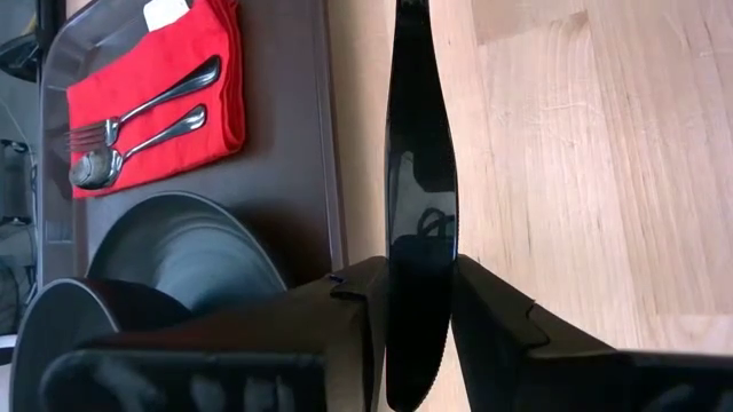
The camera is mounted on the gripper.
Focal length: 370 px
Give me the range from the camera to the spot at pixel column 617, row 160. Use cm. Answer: Approximately 15.2 centimeters.
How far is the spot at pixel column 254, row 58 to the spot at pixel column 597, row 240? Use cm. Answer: It's about 23.3 centimeters.
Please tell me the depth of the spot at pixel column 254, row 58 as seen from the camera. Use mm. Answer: The depth is 254 millimeters.
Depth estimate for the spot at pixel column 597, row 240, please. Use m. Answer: It's about 0.154 meters away.
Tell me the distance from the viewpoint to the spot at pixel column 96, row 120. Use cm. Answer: It's 33.9 centimeters away.
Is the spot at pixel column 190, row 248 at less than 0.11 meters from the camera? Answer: No.
